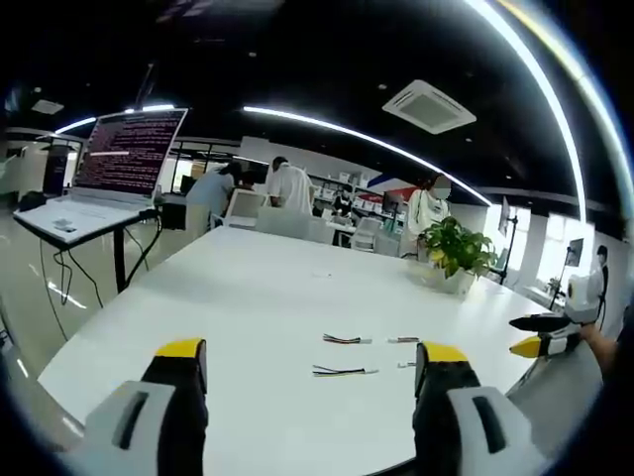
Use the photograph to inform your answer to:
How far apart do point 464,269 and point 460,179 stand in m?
5.280

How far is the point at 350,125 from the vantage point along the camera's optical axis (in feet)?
11.940

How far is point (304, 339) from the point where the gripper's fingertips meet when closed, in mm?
227

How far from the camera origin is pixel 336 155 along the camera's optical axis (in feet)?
17.272

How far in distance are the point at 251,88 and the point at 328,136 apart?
8.066ft

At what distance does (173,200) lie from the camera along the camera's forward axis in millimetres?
3789

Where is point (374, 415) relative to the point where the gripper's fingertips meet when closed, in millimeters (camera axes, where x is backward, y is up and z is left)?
(-60, -152, -76)

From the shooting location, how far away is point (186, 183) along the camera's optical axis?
12.344 feet

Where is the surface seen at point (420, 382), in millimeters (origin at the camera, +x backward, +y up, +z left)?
(-74, -63, -50)

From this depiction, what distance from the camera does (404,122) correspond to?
9.533 ft

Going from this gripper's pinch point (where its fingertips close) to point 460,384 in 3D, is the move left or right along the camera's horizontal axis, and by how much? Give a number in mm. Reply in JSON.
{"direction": "right", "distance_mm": 62}

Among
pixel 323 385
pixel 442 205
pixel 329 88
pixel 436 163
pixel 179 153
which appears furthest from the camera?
pixel 179 153

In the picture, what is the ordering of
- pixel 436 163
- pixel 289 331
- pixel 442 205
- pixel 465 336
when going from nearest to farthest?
pixel 289 331, pixel 465 336, pixel 442 205, pixel 436 163

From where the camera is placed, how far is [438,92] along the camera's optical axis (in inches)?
61.65

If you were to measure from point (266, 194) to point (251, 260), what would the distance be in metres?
1.810

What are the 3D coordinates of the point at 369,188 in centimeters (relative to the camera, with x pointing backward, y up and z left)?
(-542.8, 158.6, -149.1)

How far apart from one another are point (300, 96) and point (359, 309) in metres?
3.647

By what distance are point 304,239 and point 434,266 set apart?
2.541 ft

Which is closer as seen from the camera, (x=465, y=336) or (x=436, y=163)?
(x=465, y=336)

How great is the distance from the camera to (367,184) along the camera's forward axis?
17.760 feet

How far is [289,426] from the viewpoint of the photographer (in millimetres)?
156

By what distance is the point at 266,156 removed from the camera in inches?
204.24

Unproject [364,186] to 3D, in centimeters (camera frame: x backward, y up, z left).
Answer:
(-540.0, 162.8, -134.6)

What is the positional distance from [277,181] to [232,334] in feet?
8.191

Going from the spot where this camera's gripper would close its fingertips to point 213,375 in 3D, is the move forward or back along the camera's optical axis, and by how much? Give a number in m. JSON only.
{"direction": "forward", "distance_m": 0.074}

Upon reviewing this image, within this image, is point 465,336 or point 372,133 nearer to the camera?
point 465,336
